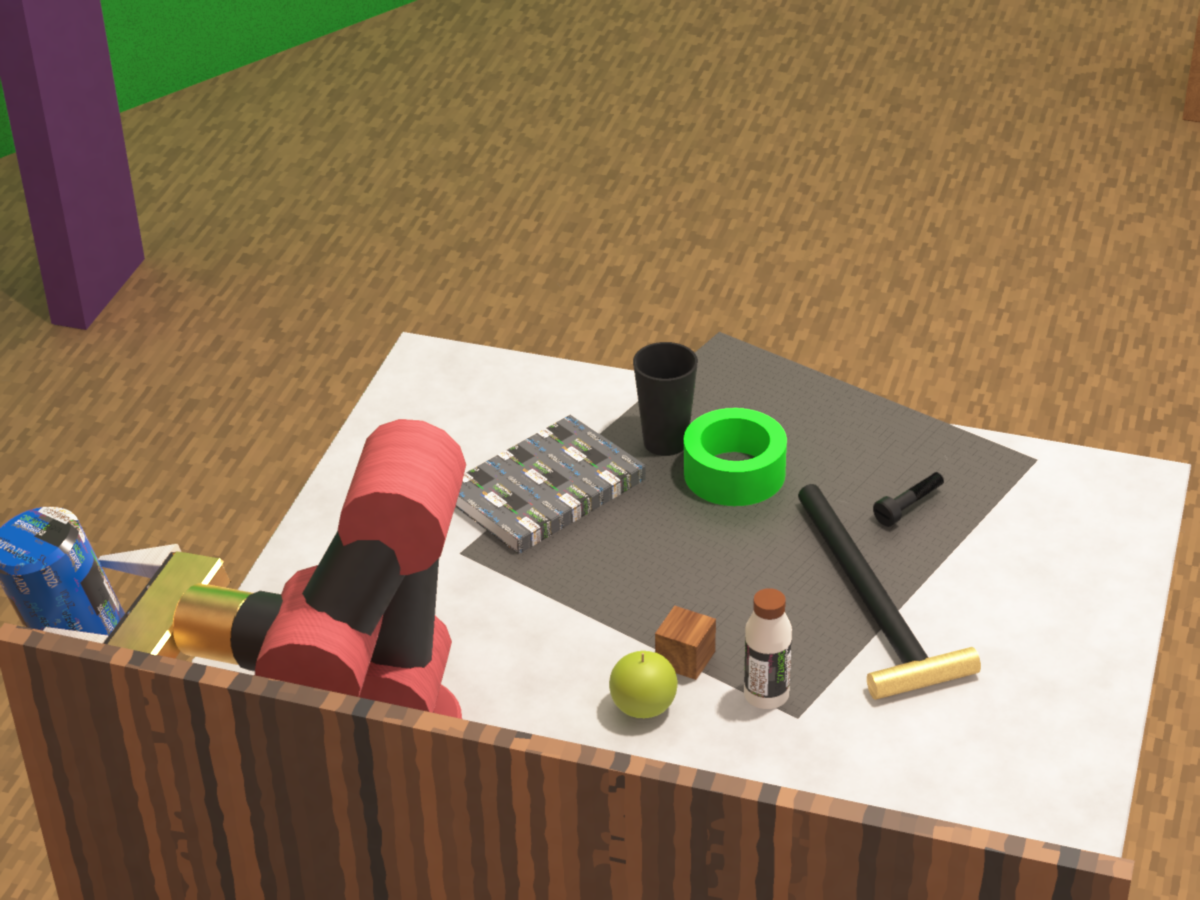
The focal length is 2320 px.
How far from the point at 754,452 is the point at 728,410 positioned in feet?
0.182

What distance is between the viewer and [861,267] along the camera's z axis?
4.344 metres

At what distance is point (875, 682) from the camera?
7.355 feet

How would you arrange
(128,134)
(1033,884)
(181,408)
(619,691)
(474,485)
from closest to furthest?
(1033,884) → (619,691) → (474,485) → (181,408) → (128,134)

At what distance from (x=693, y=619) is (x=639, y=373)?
32.9 cm

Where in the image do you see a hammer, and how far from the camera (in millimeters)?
[885,613], 2319 millimeters

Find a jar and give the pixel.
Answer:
(55, 574)

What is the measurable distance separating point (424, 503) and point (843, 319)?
7.675 ft

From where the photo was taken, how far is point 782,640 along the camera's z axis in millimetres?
2200

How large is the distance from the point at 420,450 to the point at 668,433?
0.575 meters

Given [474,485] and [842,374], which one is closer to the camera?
[474,485]

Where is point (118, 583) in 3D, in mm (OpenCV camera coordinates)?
(-767, 213, 3691)

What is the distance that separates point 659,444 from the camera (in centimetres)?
255.1

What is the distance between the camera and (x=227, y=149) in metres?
4.726

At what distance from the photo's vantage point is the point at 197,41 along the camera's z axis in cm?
488.8

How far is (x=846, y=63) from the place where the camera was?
494.9 cm

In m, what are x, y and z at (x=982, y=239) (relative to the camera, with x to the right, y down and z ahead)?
(0.728, -0.400, 4.409)

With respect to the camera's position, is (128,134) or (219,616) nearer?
(219,616)

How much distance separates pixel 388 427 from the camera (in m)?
2.040
